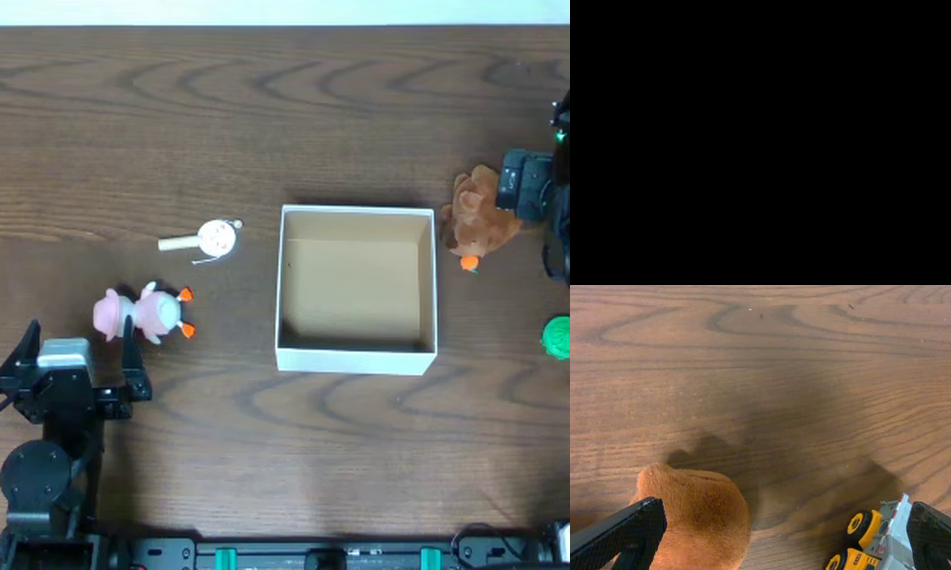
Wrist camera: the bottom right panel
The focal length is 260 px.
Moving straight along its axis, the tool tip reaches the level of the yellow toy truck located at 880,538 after 0.070 m.
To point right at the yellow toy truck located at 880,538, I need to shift 0.074 m to the right and 0.087 m down.
